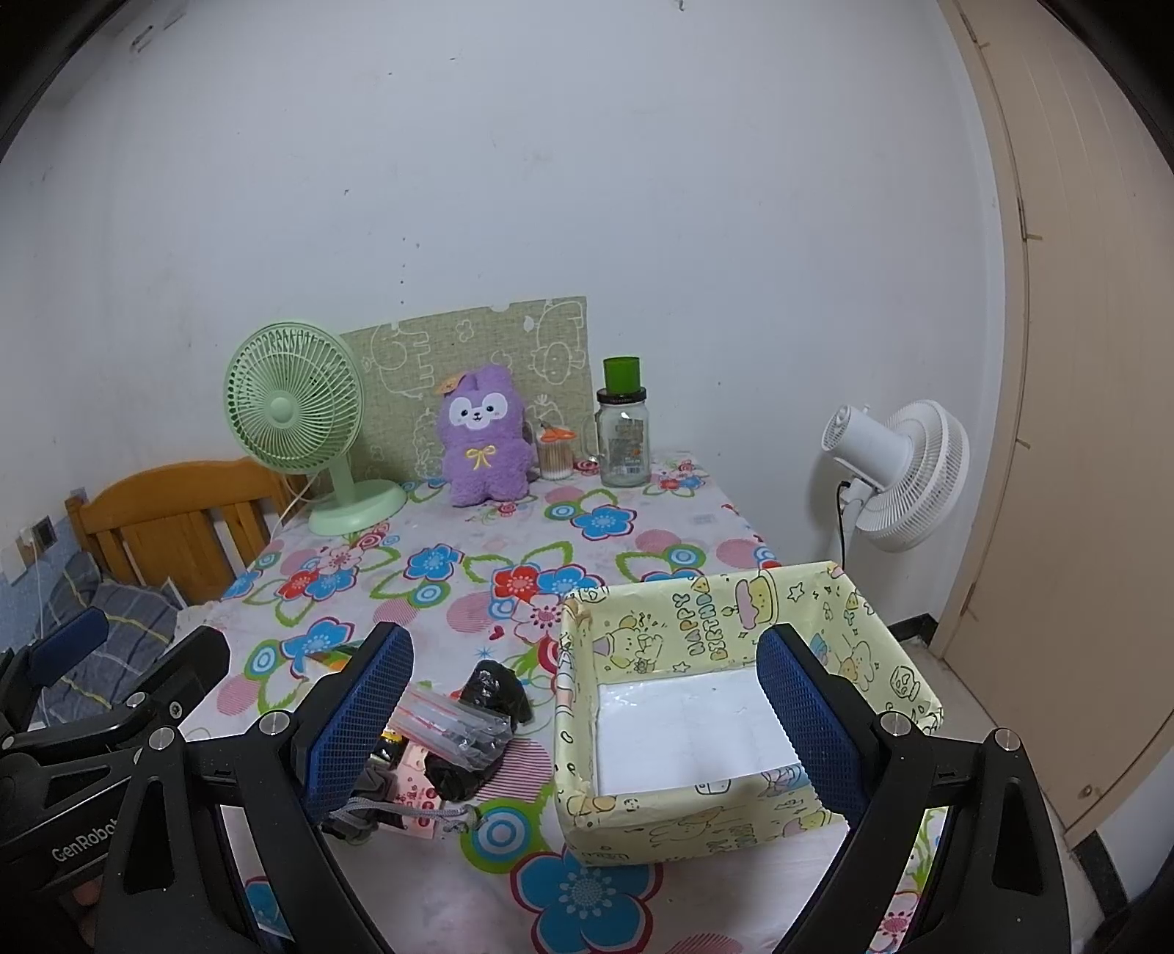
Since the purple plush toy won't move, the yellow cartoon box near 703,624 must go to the left in the image to meet it.
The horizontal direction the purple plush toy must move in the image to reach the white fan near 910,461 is right.
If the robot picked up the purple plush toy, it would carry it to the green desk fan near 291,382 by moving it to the left in the frame.
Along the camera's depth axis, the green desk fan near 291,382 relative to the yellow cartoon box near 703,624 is farther.
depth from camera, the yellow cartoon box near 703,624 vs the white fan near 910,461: closer
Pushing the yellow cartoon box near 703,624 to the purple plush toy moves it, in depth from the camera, farther
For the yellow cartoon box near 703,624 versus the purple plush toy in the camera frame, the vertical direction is down.
